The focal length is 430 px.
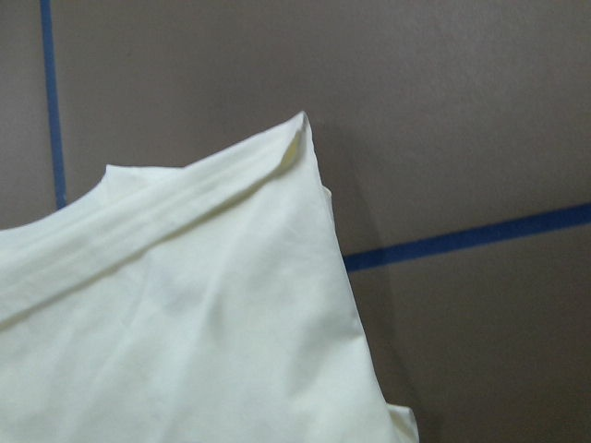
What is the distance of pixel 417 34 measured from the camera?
0.25m

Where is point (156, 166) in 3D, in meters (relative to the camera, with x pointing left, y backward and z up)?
(0.097, -0.295, 0.037)

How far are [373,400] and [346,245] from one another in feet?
0.27

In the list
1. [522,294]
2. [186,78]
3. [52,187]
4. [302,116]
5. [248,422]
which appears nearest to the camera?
[522,294]

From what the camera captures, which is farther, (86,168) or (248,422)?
(86,168)

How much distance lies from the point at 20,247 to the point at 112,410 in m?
0.14

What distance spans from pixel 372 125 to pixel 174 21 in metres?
0.17

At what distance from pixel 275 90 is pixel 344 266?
0.12 m

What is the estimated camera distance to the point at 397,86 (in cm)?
25.1

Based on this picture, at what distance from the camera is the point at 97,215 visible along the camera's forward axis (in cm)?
29.7

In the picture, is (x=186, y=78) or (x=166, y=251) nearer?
(x=166, y=251)

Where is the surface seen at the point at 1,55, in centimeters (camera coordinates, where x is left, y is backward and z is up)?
(25.0, -35.9, 13.9)

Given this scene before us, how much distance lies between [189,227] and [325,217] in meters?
0.09

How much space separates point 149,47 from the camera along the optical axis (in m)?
0.31

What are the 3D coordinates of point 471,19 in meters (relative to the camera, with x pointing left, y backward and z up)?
(-0.100, -0.243, 0.114)

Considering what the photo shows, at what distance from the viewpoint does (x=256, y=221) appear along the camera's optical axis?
253 millimetres

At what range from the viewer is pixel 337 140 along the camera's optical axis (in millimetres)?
258

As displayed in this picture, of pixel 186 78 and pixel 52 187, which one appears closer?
pixel 186 78

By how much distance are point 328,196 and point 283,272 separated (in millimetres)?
51

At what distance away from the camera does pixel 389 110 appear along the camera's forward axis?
0.25 meters

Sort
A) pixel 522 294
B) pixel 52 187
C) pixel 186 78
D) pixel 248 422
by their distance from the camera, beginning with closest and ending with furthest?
pixel 522 294 → pixel 248 422 → pixel 186 78 → pixel 52 187

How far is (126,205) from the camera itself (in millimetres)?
291

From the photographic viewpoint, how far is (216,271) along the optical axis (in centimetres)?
25.5
